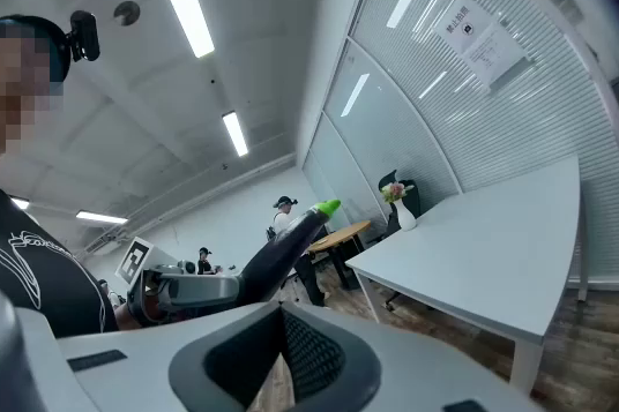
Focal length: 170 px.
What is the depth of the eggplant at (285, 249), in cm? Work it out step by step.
True size ≈ 3.4 cm
Edge pixels: (271, 239), (297, 258)
Apparent size = √((297 - 271)² + (258 - 239)²) = 32 px
Distance from the camera = focal length · true size / apparent size = 170 · 3.4 / 32 = 18.1 cm
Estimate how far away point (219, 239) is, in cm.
437.6
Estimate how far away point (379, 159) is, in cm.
177.9
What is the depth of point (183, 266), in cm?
23.9
